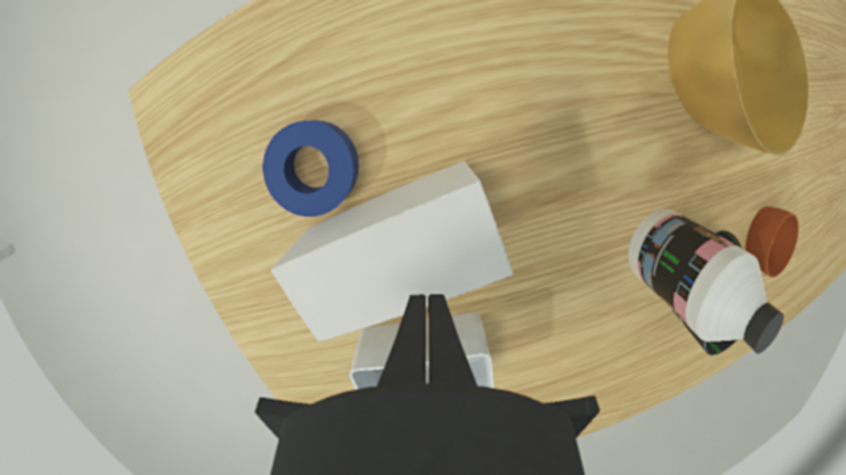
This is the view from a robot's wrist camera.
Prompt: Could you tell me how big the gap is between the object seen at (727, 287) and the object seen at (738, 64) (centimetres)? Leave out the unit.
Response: 7.1

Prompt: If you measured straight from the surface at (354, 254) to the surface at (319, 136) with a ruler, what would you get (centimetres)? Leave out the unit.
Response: 8.3

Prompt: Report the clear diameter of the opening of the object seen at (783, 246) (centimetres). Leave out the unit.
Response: 7.1

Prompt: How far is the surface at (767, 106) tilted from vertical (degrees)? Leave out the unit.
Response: 8

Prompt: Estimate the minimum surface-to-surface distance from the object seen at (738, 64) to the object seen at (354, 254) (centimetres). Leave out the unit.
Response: 17.9

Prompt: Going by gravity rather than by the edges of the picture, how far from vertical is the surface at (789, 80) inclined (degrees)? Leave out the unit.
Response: 3

